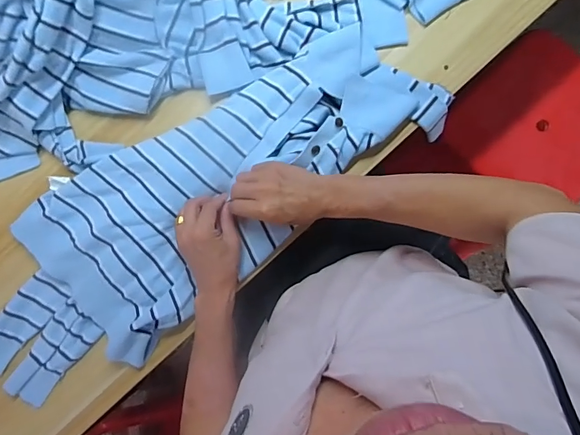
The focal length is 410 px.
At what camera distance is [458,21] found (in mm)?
613

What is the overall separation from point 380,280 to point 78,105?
0.534 metres

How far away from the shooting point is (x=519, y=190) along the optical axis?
1.451 feet

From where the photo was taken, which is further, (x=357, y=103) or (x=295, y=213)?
(x=357, y=103)

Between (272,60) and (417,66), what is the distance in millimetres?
215

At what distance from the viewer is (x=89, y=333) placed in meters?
0.598

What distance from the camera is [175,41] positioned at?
24.19 inches

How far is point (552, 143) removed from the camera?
2.683ft

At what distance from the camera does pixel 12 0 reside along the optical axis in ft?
1.706

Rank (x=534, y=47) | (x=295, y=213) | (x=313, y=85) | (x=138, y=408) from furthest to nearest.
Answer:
(x=138, y=408)
(x=534, y=47)
(x=313, y=85)
(x=295, y=213)

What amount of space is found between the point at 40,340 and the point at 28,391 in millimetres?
78

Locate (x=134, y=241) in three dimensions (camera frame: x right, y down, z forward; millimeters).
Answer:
(-224, 35, 573)

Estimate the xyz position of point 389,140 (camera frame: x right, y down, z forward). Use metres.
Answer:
(0.146, -0.113, 0.608)

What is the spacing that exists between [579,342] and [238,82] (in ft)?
1.717

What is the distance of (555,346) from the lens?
0.259 meters

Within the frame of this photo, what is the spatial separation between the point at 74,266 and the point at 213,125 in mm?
296

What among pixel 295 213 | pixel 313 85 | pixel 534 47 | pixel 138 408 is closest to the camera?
pixel 295 213

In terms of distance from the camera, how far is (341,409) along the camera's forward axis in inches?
10.26

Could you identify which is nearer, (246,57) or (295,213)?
(295,213)

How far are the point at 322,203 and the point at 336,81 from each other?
186mm

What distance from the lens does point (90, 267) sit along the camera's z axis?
58.0 centimetres

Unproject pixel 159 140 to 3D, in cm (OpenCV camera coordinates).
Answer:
(-19.7, -11.5, 60.1)

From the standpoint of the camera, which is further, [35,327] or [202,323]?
[35,327]
